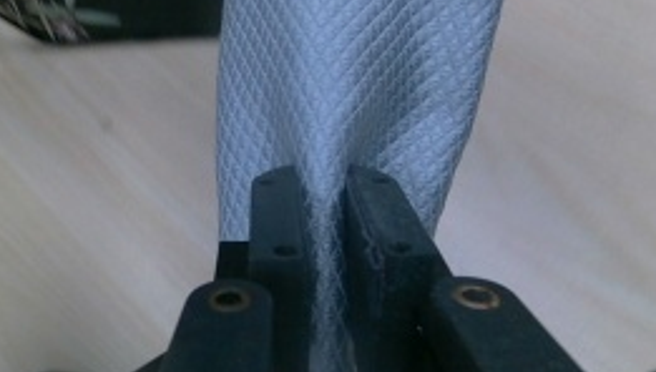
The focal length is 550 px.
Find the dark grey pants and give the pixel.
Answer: I can't spot any dark grey pants.
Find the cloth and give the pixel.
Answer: (353, 41)
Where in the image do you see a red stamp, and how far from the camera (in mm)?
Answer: I can't find the red stamp in this picture.
